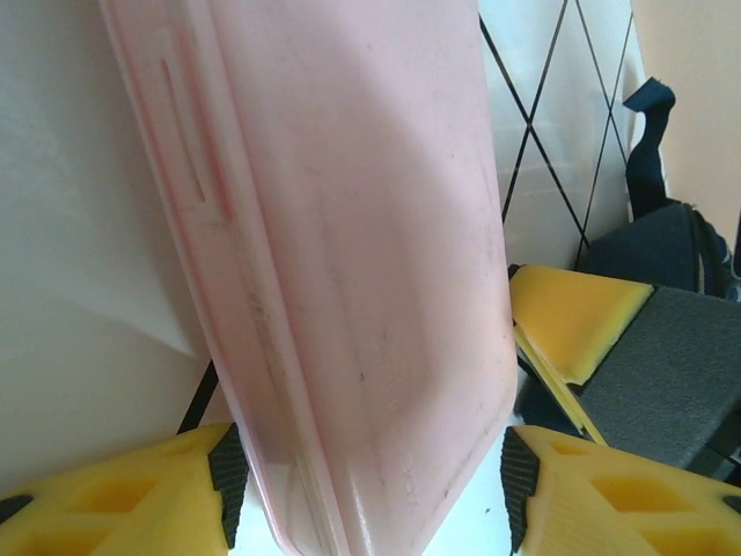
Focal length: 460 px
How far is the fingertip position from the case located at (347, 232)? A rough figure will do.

4 cm.

